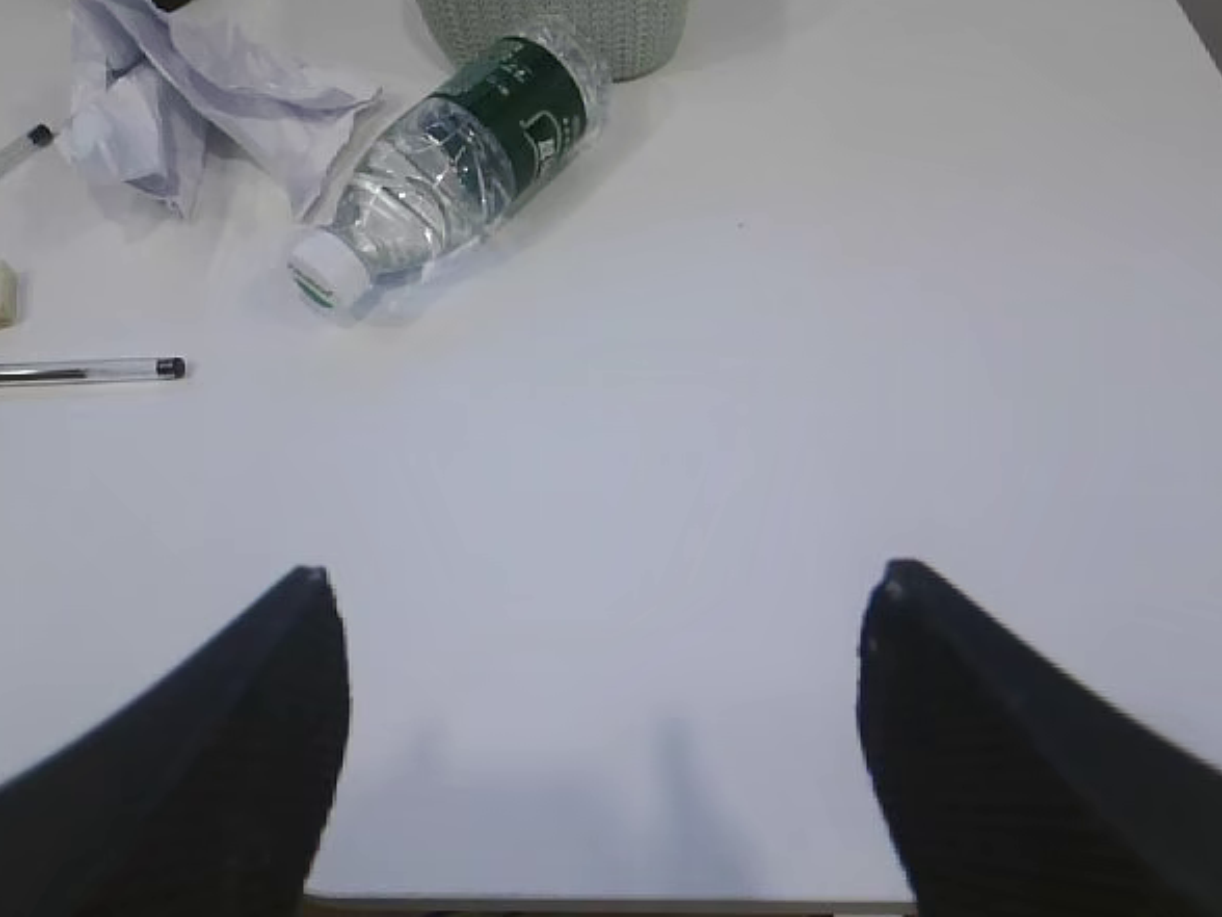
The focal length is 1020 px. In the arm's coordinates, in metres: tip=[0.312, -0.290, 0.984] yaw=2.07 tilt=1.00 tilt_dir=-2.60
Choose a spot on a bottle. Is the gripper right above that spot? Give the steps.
Bottle: pixel (481, 146)
Spot straight below the gripper: (630, 864)
Gap right in the image ~ -0.055 m
Gap up in the image ~ 0.277 m
Image right, in the arm's axes = (cos(yaw), sin(yaw)) = (cos(2.07), sin(2.07)) = (-0.479, 0.878)
Image up, in the arm's axes = (-sin(yaw), cos(yaw)) = (-0.878, -0.479)
Move = gap right * image right + gap up * image up = -0.055 * (-0.479, 0.878) + 0.277 * (-0.878, -0.479) = (-0.217, -0.181) m
Target = tip + move = (0.312, -0.290) + (-0.217, -0.181) = (0.095, -0.471) m
Distance to move = sqrt((-0.217)**2 + (-0.181)**2) = 0.283 m
Lined up (within 0.02 m)? 0.283 >= 0.02, so no
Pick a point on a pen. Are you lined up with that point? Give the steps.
Pen: pixel (107, 371)
Spot straight below the gripper: (630, 864)
Gap right in the image ~ -0.214 m
Gap up in the image ~ 0.196 m
Image right, in the arm's axes = (cos(yaw), sin(yaw)) = (cos(2.07), sin(2.07)) = (-0.479, 0.878)
Image up, in the arm's axes = (-sin(yaw), cos(yaw)) = (-0.878, -0.479)
Move = gap right * image right + gap up * image up = -0.214 * (-0.479, 0.878) + 0.196 * (-0.878, -0.479) = (-0.070, -0.282) m
Target = tip + move = (0.312, -0.290) + (-0.070, -0.282) = (0.242, -0.572) m
Distance to move = sqrt((-0.070)**2 + (-0.282)**2) = 0.291 m
Lined up (within 0.02 m)? 0.291 >= 0.02, so no
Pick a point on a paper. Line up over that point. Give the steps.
Paper: pixel (161, 80)
Spot straight below the gripper: (630, 864)
Gap right in the image ~ -0.206 m
Gap up in the image ~ 0.332 m
Image right, in the arm's axes = (cos(yaw), sin(yaw)) = (cos(2.07), sin(2.07)) = (-0.479, 0.878)
Image up, in the arm's axes = (-sin(yaw), cos(yaw)) = (-0.878, -0.479)
Move = gap right * image right + gap up * image up = -0.206 * (-0.479, 0.878) + 0.332 * (-0.878, -0.479) = (-0.193, -0.340) m
Target = tip + move = (0.312, -0.290) + (-0.193, -0.340) = (0.119, -0.630) m
Distance to move = sqrt((-0.193)**2 + (-0.340)**2) = 0.391 m
Already lined up (within 0.02 m)? 0.391 >= 0.02, so no
